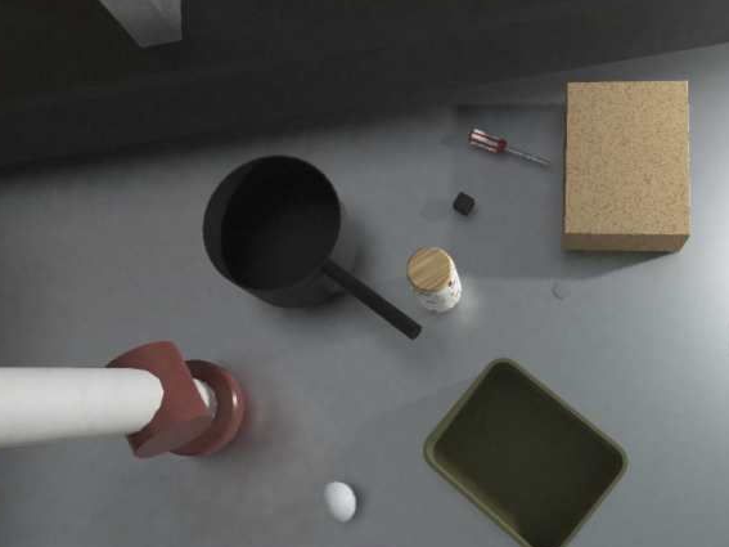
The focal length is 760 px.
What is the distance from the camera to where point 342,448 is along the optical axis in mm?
1080

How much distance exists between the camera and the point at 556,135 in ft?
3.739

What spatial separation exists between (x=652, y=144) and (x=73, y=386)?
2.604 ft

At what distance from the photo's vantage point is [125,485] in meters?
1.133

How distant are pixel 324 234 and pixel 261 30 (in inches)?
54.35

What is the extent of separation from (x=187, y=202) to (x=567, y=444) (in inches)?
27.35

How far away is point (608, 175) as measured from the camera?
40.52 inches

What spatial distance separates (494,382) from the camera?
105.7 centimetres

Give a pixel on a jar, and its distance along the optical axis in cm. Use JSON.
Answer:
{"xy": [433, 278], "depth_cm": 99.3}

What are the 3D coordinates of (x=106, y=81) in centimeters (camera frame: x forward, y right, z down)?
(241.4, -78.6, -58.3)

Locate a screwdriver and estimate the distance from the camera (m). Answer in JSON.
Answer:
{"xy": [498, 144], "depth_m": 1.132}

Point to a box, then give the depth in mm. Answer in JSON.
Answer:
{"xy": [626, 166], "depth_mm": 1027}

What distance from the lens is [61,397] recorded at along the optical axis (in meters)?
0.819

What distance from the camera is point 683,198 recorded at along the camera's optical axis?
99.9 centimetres

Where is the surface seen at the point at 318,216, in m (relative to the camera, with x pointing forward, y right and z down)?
(1.180, -0.070, -0.086)

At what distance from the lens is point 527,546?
92.8 centimetres

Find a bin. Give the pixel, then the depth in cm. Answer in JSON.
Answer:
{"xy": [525, 458], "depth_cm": 102.1}
